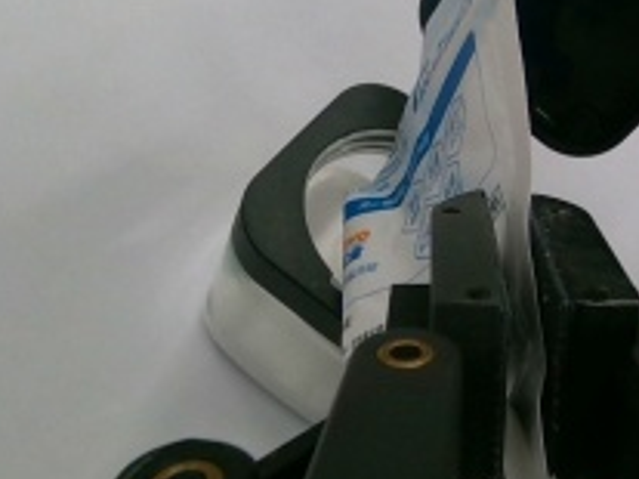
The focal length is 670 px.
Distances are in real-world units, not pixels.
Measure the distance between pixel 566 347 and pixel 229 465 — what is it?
0.131 ft

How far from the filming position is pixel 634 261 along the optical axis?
308mm

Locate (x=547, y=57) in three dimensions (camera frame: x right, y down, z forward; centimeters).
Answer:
(6.6, -5.3, 18.5)

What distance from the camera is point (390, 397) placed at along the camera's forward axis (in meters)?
0.066

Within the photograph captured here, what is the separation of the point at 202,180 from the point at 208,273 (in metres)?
0.038

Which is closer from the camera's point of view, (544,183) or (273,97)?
(273,97)

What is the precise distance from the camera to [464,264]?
0.286ft

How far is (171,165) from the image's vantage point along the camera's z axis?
264mm

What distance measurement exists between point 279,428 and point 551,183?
176 millimetres

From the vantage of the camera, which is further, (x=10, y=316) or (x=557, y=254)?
(x=10, y=316)

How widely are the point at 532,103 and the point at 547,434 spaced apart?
13.6cm

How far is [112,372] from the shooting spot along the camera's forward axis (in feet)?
0.738

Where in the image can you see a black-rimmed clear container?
[300, 254]

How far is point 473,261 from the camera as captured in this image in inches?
3.44

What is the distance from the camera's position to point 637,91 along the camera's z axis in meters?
0.175

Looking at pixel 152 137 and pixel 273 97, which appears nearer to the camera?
pixel 152 137

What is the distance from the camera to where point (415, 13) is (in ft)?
1.116

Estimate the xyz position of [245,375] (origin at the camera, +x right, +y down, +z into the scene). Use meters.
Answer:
(-0.024, 0.046, 0.235)
